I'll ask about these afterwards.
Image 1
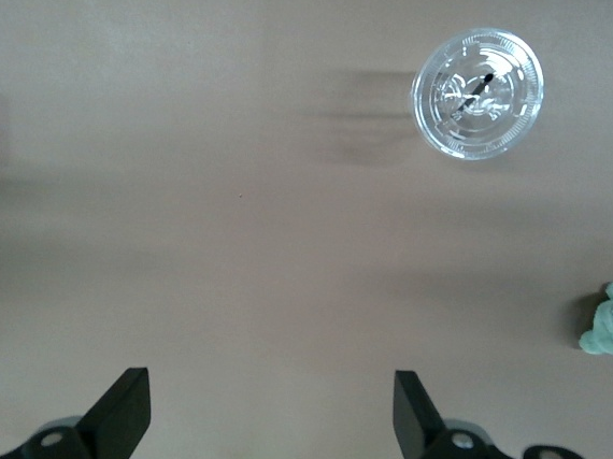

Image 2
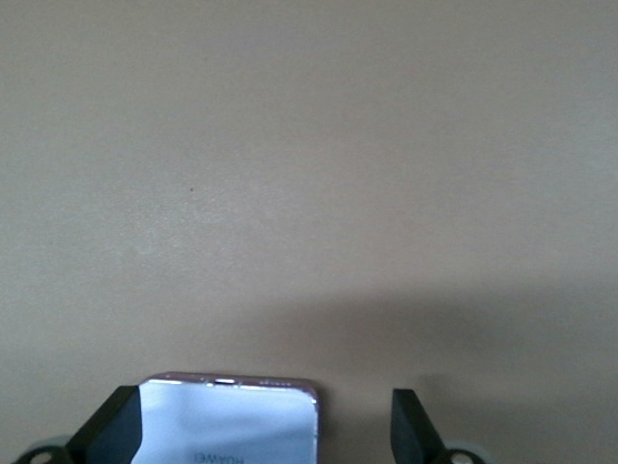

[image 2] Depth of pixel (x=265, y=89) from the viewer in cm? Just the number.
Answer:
19.6
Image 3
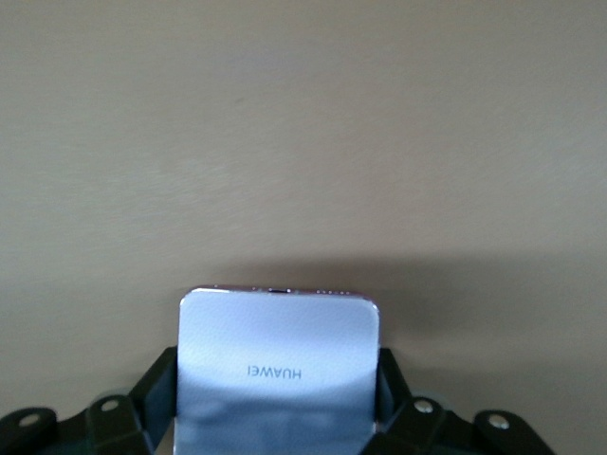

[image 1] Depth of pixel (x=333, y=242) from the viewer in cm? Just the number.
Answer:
51.2
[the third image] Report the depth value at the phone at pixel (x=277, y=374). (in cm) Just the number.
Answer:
13.2
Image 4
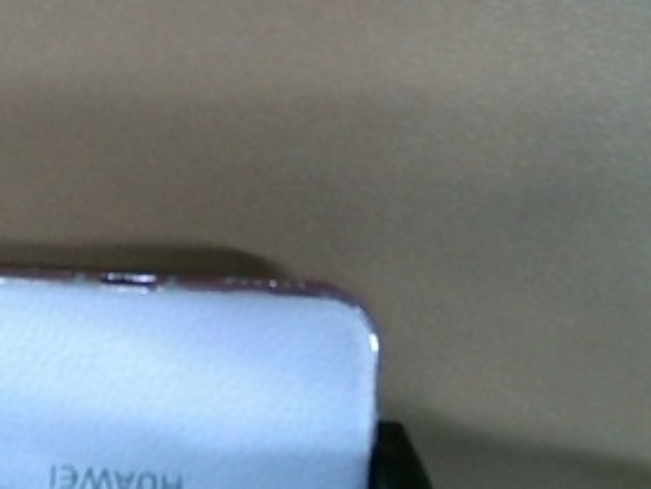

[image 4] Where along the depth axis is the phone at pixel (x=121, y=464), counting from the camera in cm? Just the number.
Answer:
13.5
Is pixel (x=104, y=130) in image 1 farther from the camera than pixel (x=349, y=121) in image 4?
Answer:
yes
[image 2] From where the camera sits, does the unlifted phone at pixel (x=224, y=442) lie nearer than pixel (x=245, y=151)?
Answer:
yes
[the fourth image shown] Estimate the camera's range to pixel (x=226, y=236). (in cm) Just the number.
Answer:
15.6
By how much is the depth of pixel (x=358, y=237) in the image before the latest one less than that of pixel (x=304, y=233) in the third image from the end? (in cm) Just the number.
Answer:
3.6
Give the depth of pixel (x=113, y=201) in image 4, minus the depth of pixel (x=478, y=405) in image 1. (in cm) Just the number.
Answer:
-41.6
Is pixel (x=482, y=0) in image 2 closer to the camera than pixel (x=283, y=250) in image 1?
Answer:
yes
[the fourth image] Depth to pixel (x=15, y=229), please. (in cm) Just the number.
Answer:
14.7
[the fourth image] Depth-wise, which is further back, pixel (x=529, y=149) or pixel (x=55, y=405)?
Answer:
pixel (x=529, y=149)
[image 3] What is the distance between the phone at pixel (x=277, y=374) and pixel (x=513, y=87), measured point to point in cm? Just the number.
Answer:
15.1
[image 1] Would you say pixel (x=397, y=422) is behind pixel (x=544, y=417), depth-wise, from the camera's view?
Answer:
no
